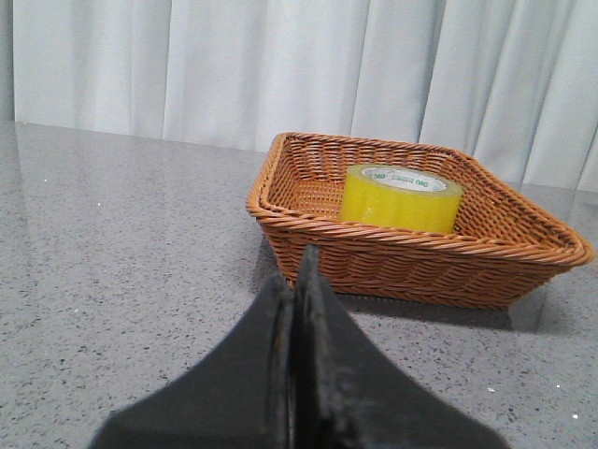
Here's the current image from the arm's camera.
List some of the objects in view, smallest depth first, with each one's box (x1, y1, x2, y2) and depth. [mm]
- brown wicker basket: [247, 133, 593, 309]; 295 mm
- yellow tape roll: [340, 165, 463, 233]; 406 mm

